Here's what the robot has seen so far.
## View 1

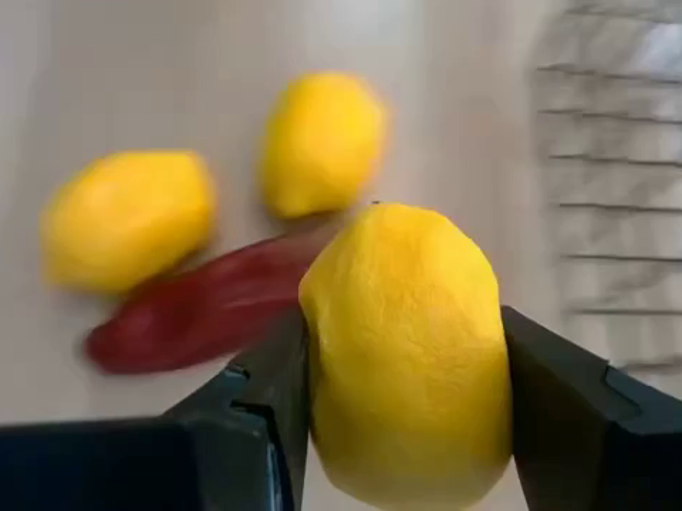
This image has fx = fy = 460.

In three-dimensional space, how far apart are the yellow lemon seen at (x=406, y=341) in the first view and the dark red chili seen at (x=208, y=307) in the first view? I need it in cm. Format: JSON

{"result_cm": 10.8}

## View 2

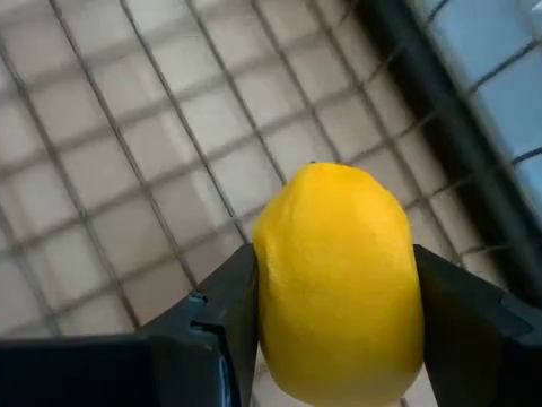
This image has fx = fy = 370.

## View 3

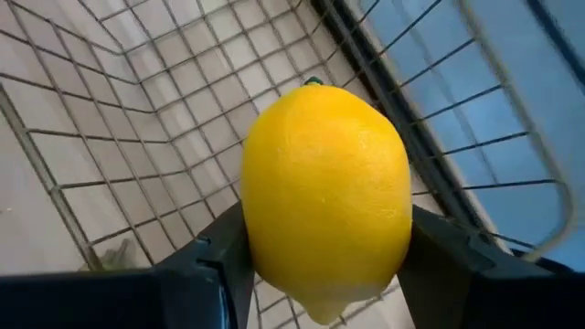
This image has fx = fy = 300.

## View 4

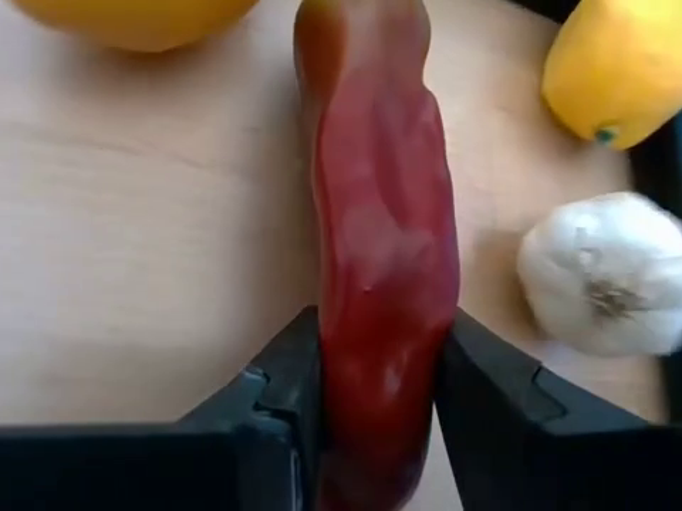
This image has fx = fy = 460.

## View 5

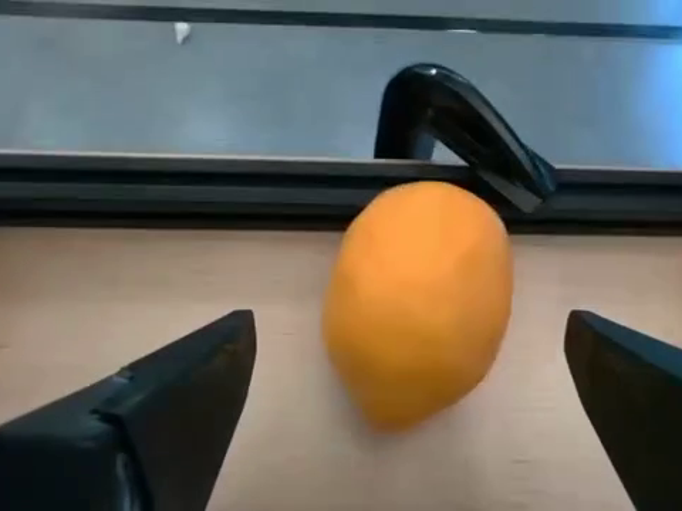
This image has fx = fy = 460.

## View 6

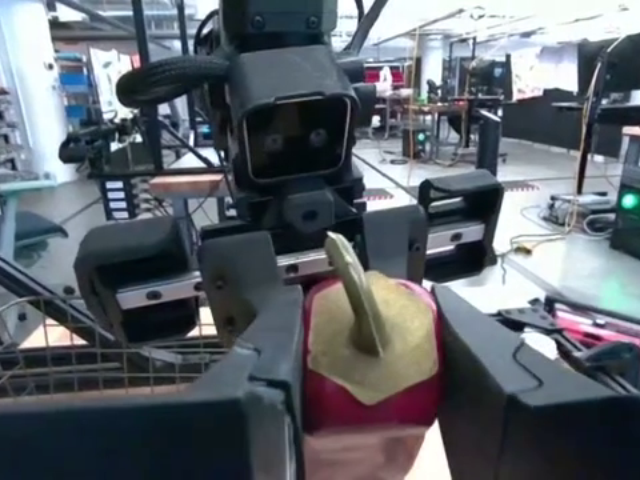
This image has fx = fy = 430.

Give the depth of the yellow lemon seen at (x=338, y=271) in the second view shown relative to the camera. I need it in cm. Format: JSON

{"result_cm": 8.6}

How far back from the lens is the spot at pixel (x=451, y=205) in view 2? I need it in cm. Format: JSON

{"result_cm": 16.2}

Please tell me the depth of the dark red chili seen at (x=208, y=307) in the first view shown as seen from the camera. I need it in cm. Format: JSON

{"result_cm": 17.6}

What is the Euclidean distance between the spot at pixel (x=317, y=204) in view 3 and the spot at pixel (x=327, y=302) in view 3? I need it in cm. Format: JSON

{"result_cm": 3.0}

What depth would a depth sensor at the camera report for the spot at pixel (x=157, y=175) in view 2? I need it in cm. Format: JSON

{"result_cm": 15.4}

